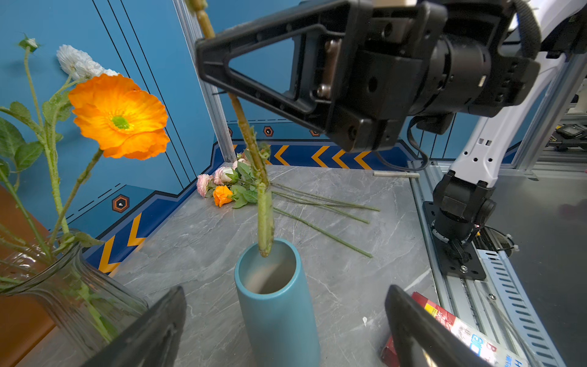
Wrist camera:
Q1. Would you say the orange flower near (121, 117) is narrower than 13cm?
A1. Yes.

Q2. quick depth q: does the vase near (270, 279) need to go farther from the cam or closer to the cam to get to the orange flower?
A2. Closer.

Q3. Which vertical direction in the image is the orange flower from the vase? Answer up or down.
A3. Up.

